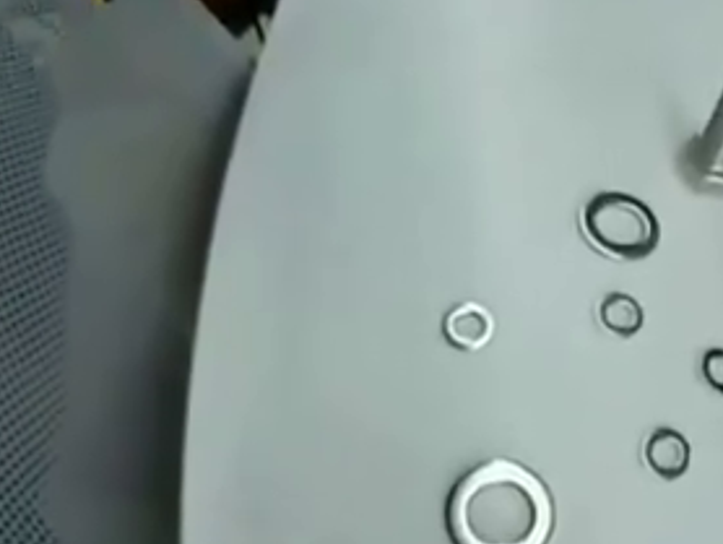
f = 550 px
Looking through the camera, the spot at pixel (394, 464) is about 17.8 centimeters away.
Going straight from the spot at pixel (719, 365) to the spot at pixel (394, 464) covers 12.9 centimeters.
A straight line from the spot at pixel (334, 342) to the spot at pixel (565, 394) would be 8.8 centimeters long.
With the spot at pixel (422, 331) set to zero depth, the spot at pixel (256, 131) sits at 7.6 centimeters.
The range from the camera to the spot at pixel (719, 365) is 17.5 centimeters.
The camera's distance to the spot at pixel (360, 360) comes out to 20.1 centimeters.
